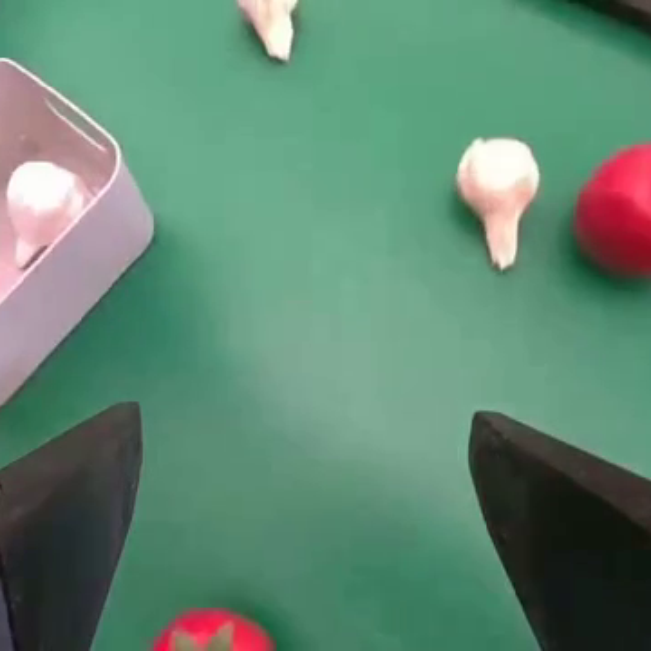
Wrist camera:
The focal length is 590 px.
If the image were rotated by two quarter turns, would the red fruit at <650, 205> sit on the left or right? left
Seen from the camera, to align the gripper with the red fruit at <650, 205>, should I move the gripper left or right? right
